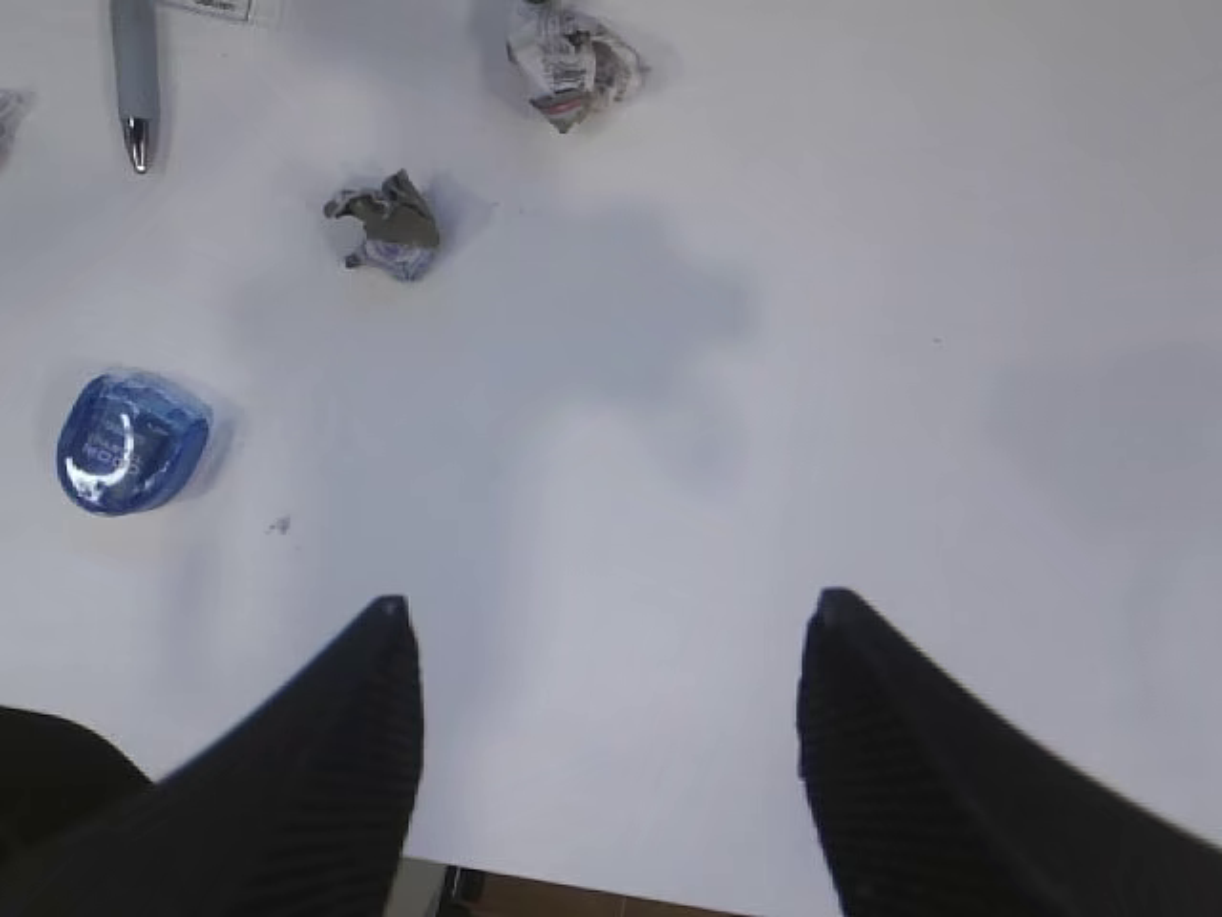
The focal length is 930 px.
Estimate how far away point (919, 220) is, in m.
0.320
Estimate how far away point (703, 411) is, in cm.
31.5
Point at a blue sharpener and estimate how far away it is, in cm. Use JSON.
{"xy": [125, 442], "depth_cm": 28.7}
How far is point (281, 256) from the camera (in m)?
0.309
